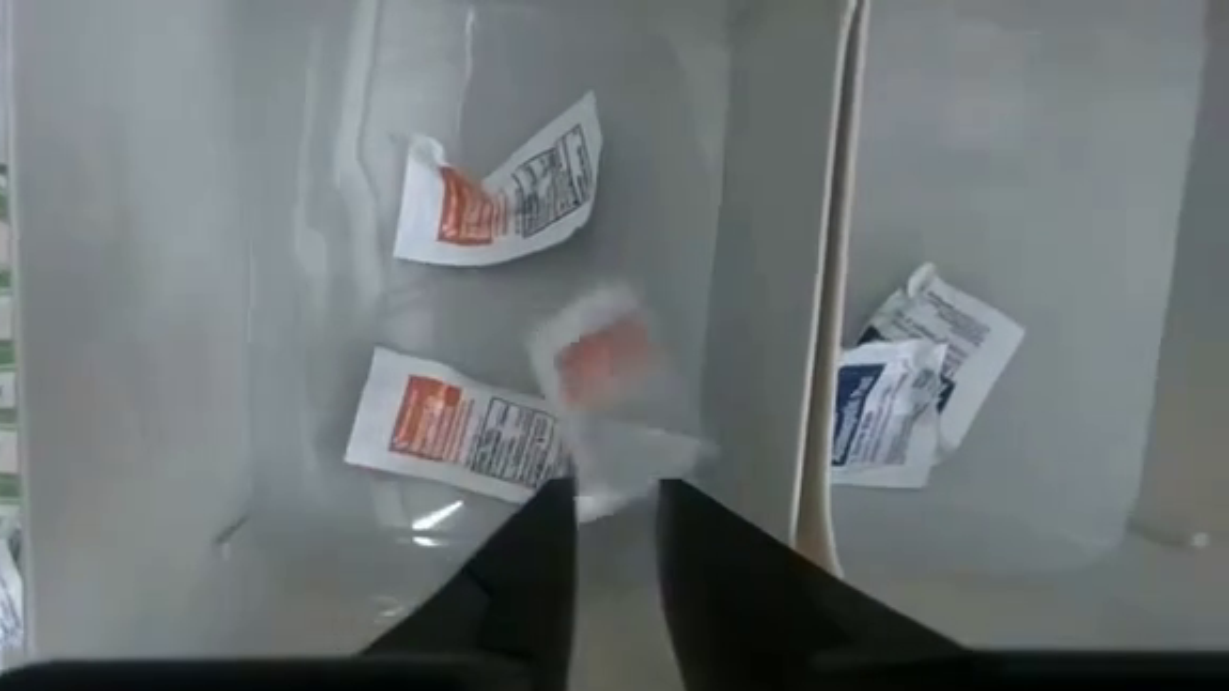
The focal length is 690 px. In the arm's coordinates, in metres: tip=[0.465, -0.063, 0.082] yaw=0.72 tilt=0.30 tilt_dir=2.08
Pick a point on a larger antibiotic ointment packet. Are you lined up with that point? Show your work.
Larger antibiotic ointment packet: at (471, 225)
Spot straight below the gripper: (578, 433)
Offset right in the image ≈ -0.029 m
Offset up in the image ≈ 0.056 m
Image right, in the arm's axes = (cos(yaw), sin(yaw)) = (cos(0.72), sin(0.72)) = (0.752, 0.659)
Image up, in the arm's axes = (-sin(yaw), cos(yaw)) = (-0.659, 0.752)
Move = offset right × image right + offset up × image up = -0.029 × (0.752, 0.659) + 0.056 × (-0.659, 0.752) = (-0.059, 0.023) m
Target = tip + move = (0.465, -0.063) + (-0.059, 0.023) = (0.406, -0.040) m
Distance to move = √((-0.059)² + 0.023²) = 0.063 m
Lined up (within 0.02 m)? 0.063 ≥ 0.02, so no
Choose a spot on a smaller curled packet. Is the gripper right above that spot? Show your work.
Smaller curled packet: at (618, 398)
Spot straight below the gripper: (578, 433)
Offset right in the image ≈ 0.011 m
Offset up in the image ≈ 0.010 m
Image right, in the arm's axes = (cos(yaw), sin(yaw)) = (cos(0.72), sin(0.72)) = (0.752, 0.659)
Image up, in the arm's axes = (-sin(yaw), cos(yaw)) = (-0.659, 0.752)
Move = offset right × image right + offset up × image up = 0.011 × (0.752, 0.659) + 0.010 × (-0.659, 0.752) = (0.002, 0.015) m
Target = tip + move = (0.465, -0.063) + (0.002, 0.015) = (0.467, -0.048) m
Distance to move = √(0.002² + 0.015²) = 0.015 m
Lined up (within 0.02 m)? 0.015 < 0.02, so yes
